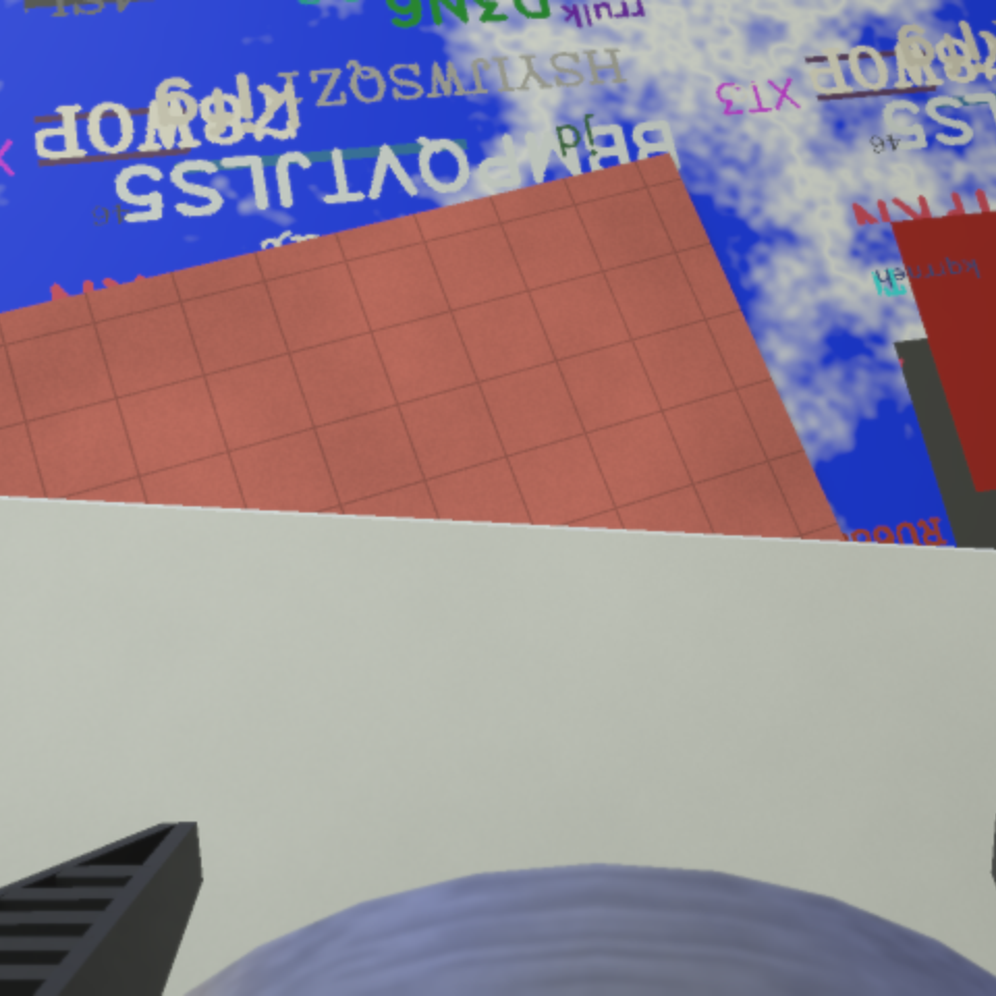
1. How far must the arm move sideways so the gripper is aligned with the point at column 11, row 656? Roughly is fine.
3 inches left
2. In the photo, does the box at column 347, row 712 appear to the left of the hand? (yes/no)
Yes
